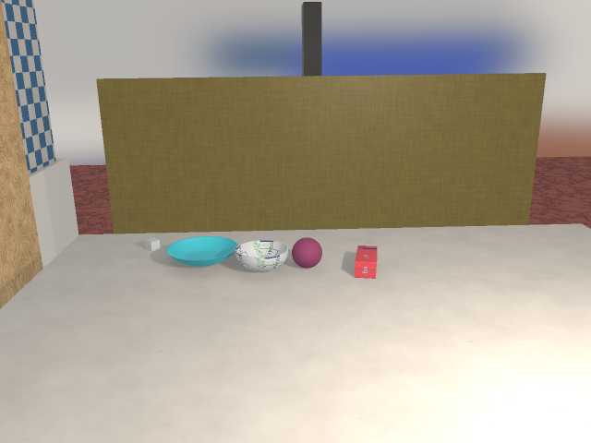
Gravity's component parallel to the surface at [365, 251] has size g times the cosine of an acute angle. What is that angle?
about 90 degrees

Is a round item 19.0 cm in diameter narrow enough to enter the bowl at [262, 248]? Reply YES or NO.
NO

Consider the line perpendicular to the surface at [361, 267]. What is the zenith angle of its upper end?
about 89 degrees

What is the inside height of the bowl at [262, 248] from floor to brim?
about 3.7 cm

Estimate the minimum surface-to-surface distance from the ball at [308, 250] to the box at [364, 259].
about 6.3 cm

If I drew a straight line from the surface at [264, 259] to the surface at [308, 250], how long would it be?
about 8.4 cm

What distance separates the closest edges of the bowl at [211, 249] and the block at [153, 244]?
about 5.2 cm

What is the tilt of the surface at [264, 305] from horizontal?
about 0 degrees

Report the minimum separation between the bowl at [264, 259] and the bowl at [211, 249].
about 0.9 cm

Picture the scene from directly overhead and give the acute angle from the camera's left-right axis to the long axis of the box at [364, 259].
about 81 degrees

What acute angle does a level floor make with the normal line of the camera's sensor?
about 17 degrees

